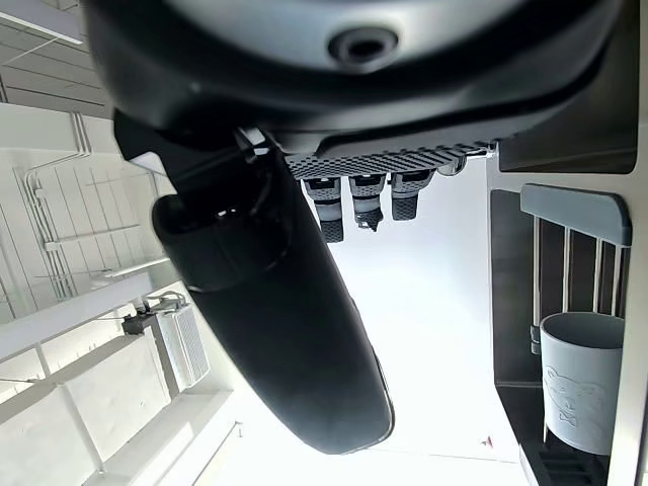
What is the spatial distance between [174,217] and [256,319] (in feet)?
0.085

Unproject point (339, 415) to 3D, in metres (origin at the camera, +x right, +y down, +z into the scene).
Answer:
(0.004, 0.039, 0.073)

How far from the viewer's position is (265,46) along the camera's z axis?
41 millimetres

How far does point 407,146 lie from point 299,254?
0.102 feet

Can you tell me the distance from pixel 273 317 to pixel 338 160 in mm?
52

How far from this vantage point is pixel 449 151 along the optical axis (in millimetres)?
78

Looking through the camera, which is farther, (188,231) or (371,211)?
(371,211)

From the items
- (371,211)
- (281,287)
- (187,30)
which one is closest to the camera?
(187,30)

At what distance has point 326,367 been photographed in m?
0.067

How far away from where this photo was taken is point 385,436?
8.4 cm

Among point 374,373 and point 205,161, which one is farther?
point 374,373

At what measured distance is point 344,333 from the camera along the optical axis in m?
0.067

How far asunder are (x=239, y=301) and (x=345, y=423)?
4.1 cm

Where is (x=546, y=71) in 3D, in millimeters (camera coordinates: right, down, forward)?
(33, -27, 45)

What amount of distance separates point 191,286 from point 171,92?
3.4 centimetres

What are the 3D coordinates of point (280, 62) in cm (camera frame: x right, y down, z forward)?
(-0.6, -2.7, 4.3)

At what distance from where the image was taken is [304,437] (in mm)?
78

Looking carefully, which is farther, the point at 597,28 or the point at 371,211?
the point at 371,211

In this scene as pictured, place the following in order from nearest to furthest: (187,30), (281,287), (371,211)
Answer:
1. (187,30)
2. (281,287)
3. (371,211)

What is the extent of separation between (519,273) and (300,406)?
0.509m

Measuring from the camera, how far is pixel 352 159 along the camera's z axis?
3.42 inches

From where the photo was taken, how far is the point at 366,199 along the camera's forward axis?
0.572ft

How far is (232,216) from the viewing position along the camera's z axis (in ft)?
0.183
